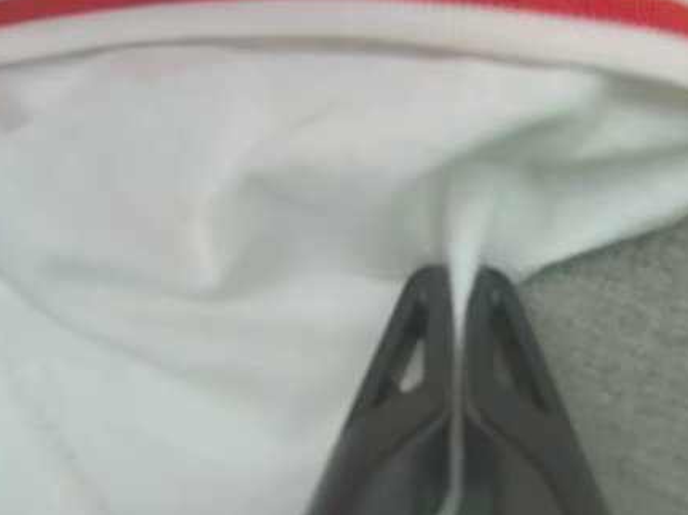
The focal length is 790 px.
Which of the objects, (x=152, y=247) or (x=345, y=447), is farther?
(x=152, y=247)

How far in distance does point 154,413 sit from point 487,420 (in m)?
0.043

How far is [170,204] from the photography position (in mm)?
96

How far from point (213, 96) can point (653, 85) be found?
51 mm

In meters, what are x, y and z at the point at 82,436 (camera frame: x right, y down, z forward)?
(-0.031, 0.021, 0.100)

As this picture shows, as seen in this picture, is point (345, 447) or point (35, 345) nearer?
point (345, 447)

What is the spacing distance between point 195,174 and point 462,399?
41 mm

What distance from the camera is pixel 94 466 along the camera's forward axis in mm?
98

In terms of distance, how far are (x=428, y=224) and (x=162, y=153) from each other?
0.107 ft

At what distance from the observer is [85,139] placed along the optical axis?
0.099 metres

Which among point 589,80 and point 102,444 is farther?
point 102,444

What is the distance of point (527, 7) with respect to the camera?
7.7 cm

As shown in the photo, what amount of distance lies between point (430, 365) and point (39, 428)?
5.1cm

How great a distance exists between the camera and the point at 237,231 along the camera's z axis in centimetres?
9.4

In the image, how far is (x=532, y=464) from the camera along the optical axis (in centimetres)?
6.9

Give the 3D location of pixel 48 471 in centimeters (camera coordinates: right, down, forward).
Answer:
(-3.5, 2.6, 10.0)

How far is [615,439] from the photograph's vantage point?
0.089 meters

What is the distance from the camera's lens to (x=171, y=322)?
9.8 centimetres

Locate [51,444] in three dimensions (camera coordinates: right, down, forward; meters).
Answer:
(-0.035, 0.023, 0.101)

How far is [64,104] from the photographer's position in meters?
0.101
